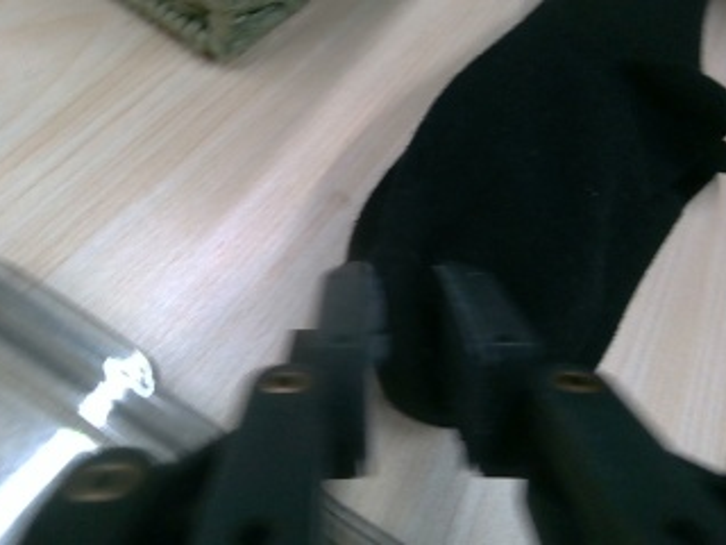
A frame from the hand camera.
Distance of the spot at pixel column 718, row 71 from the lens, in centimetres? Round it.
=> Roughly 23 centimetres
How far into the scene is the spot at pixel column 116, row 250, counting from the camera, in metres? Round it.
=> Roughly 0.11 metres
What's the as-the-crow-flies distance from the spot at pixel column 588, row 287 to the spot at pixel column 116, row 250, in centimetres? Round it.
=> Roughly 11 centimetres
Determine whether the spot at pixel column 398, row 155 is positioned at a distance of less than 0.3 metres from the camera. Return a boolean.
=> True
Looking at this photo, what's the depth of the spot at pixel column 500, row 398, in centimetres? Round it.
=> Roughly 7 centimetres
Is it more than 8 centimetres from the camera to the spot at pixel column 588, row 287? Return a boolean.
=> True
